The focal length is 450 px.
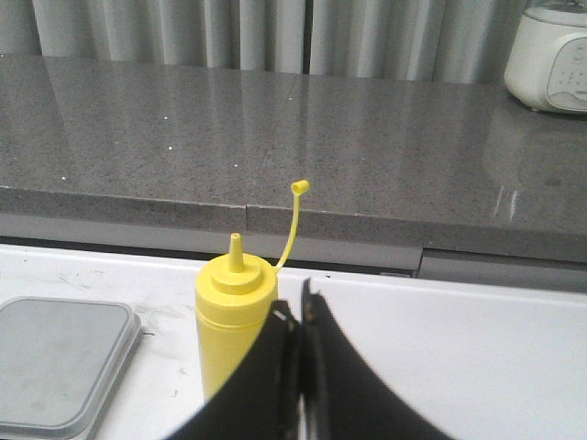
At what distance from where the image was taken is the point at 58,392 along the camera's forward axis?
38.6 centimetres

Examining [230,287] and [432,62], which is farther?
[432,62]

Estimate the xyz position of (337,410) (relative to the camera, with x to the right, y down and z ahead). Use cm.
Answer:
(0.7, 3.0, 6.7)

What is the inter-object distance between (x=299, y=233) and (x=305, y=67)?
2.214 feet

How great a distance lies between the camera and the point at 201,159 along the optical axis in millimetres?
676

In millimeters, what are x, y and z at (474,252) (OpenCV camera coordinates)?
(228, 53, 564)

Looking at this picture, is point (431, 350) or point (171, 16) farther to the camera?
point (171, 16)

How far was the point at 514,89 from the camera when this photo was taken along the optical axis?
911mm

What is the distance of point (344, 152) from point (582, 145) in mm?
408

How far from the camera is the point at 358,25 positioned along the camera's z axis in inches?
41.59

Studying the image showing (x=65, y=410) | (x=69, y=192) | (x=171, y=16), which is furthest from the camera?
(x=171, y=16)

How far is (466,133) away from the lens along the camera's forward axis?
2.621 ft

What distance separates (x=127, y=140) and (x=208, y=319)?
19.34 inches

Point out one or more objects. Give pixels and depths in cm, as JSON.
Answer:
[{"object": "scale platform", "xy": [60, 362], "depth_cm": 41.3}, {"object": "white appliance", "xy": [555, 46], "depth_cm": 80.2}, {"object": "bottle", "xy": [229, 321], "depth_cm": 31.5}]

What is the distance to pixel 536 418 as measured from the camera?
1.388 feet

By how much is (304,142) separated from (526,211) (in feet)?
1.12

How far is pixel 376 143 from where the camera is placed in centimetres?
75.0

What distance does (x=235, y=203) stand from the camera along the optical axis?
56.6 centimetres
